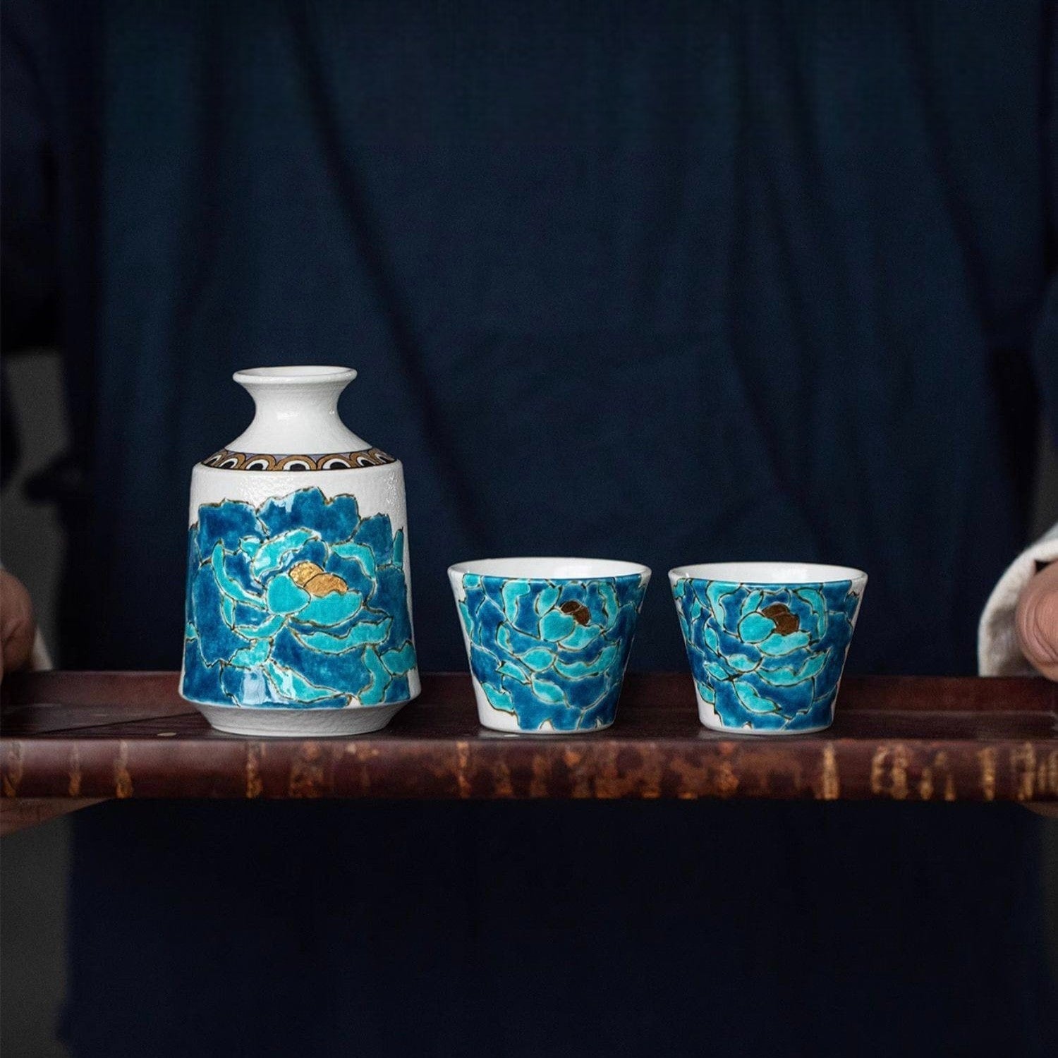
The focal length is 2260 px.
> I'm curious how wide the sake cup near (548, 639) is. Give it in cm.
6.8cm.
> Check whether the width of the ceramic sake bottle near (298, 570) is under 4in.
Yes.
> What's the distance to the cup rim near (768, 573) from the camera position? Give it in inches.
34.5in.
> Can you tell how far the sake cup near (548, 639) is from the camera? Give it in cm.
81.1cm.
